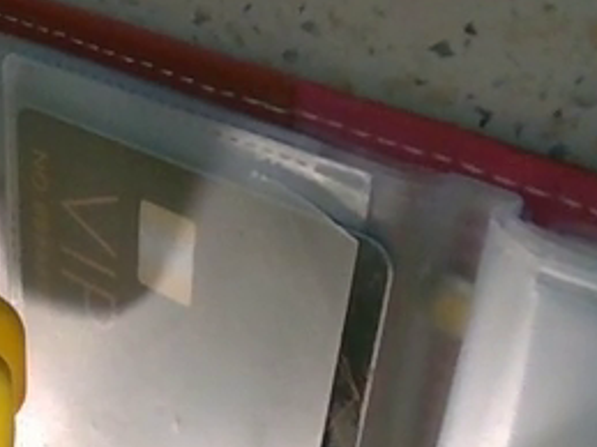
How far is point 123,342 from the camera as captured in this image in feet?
0.38

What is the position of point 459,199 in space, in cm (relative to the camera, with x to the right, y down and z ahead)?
(1.4, -0.2, 8.4)

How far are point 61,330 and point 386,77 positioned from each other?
0.199ft

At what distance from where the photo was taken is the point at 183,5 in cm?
10.2

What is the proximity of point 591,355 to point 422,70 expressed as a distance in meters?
0.03

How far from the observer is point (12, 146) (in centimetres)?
11.9

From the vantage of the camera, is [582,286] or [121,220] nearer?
[582,286]

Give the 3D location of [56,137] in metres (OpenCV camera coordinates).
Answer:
(-0.031, -0.011, 0.113)

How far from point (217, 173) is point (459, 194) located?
2.7 cm

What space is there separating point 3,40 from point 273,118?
44 millimetres

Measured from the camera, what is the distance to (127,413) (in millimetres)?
120

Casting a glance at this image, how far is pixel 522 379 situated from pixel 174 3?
0.06 m

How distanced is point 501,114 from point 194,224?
0.04m

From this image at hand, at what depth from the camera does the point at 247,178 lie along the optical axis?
9.5 centimetres

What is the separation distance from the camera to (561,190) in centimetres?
8.1

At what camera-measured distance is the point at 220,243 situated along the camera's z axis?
10.1 cm

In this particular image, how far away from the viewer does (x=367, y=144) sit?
3.57 inches

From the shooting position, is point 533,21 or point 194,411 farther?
point 194,411

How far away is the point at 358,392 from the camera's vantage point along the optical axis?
0.313 feet

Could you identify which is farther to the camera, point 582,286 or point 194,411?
point 194,411

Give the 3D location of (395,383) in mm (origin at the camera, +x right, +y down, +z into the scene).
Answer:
(10, 16, 93)
